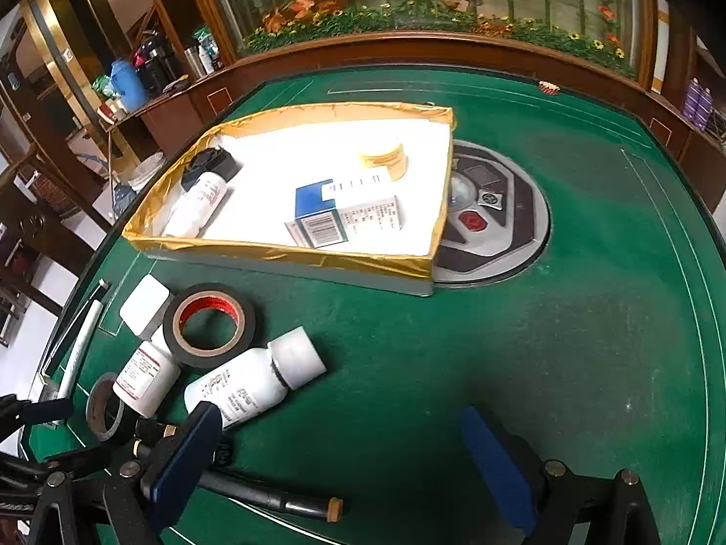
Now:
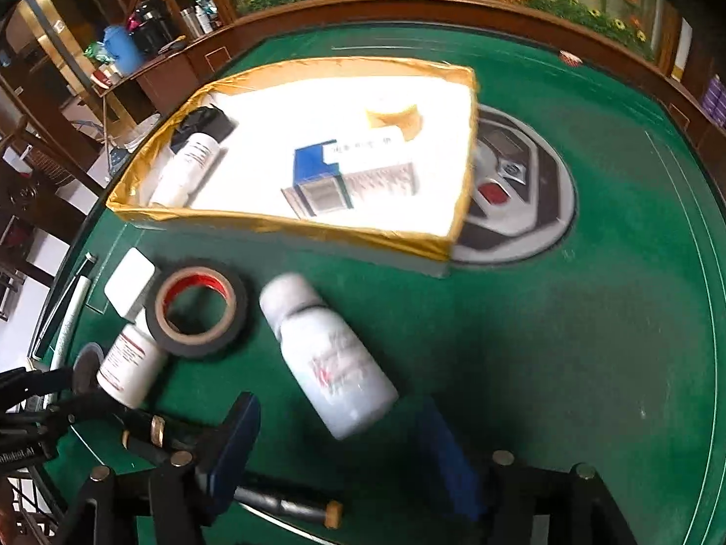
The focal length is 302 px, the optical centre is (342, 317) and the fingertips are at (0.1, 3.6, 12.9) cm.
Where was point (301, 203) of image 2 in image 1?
[301, 235]
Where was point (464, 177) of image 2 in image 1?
[441, 206]
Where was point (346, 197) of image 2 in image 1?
[341, 230]
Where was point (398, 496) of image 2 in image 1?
[396, 493]
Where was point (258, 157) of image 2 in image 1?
[263, 194]
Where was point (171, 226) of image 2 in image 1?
[184, 255]
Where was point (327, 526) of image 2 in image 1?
[330, 520]
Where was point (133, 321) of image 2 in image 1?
[149, 339]
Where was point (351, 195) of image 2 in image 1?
[345, 227]
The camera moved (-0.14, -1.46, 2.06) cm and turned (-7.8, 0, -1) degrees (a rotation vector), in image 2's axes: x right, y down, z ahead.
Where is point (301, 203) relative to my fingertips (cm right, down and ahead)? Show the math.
In image 1: (301, 235)
Lens distortion: too large to triangulate
Depth by eye ~ 17.4 cm
Right of the camera ~ -2.5 cm
Down from the camera ~ -7.0 cm
Offset = (right, down, depth) - fingertips = (-2.5, -7.0, 17.4) - (0.1, 3.6, 12.9) = (-2.6, -10.6, 4.5) cm
If I closed now, would that point be between the fingertips? no
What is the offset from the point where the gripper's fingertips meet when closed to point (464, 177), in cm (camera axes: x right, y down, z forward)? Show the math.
In image 1: (441, 206)
Lens distortion: too large to triangulate
Depth by eye ~ 12.5 cm
Right of the camera ~ 5.8 cm
Down from the camera ~ -6.7 cm
Offset = (right, down, depth) - fingertips = (5.8, -6.7, 12.5) - (0.1, 3.6, 12.9) = (5.7, -10.3, -0.4) cm
If I closed now, would that point be between the fingertips? no
